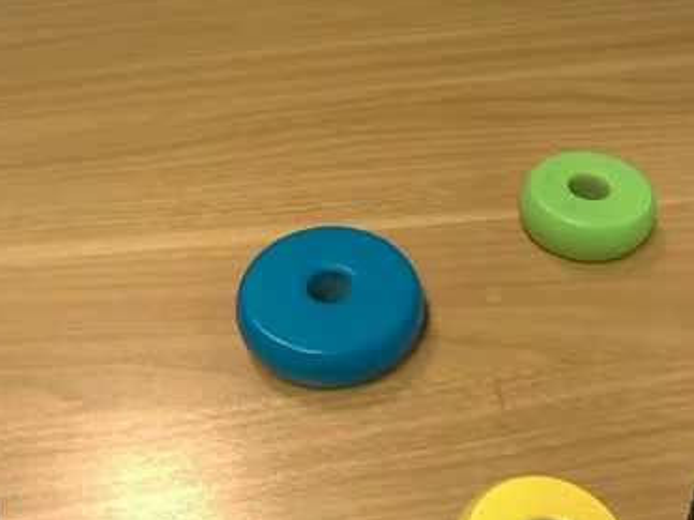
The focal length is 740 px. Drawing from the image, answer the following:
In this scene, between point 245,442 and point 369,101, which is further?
point 369,101

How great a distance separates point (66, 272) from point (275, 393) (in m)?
0.109

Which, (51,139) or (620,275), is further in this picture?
(51,139)

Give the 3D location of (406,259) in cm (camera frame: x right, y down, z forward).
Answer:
(2.2, 0.0, 26.8)

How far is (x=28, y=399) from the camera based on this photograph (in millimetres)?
252

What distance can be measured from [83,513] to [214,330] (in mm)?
79

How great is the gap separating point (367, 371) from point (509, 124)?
0.171 meters

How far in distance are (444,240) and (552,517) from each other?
133 mm

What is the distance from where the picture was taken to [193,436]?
0.787 feet

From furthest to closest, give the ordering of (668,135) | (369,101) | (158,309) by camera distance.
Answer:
1. (369,101)
2. (668,135)
3. (158,309)

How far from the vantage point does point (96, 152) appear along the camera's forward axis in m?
0.355

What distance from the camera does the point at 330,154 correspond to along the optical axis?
347 millimetres

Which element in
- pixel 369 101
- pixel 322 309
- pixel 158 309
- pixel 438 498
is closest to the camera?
pixel 438 498

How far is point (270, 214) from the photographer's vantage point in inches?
12.53

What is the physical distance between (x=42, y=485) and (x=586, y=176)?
23.2 centimetres

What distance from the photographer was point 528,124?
35.9cm

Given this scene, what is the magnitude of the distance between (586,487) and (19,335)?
206 mm

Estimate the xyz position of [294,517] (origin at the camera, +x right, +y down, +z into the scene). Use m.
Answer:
(-0.016, 0.077, 0.219)

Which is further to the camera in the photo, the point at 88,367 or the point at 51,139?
the point at 51,139

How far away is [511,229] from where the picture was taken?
30.6 cm

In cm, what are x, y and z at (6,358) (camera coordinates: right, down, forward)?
(-12.6, 3.6, 26.6)

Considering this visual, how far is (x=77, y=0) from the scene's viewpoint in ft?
1.564

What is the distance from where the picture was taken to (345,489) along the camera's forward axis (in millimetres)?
225
